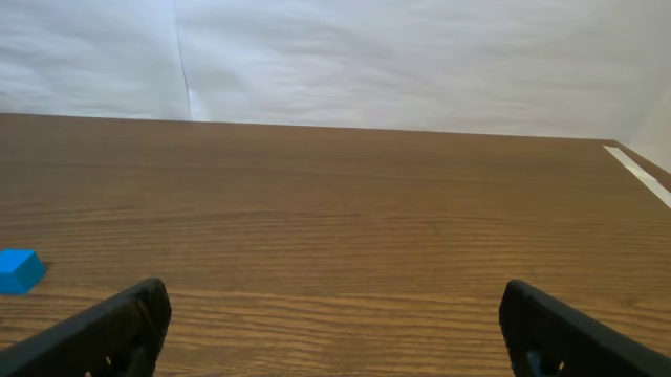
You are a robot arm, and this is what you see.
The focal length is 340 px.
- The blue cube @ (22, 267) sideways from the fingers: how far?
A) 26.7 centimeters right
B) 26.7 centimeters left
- B
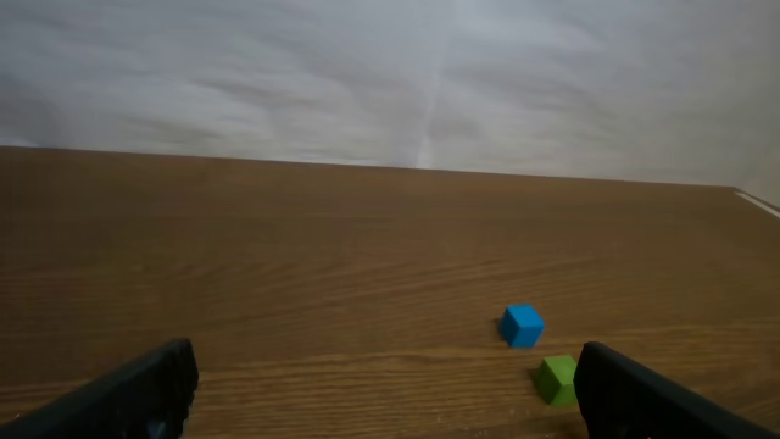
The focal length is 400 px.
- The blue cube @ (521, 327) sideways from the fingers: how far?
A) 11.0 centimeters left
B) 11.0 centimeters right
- B
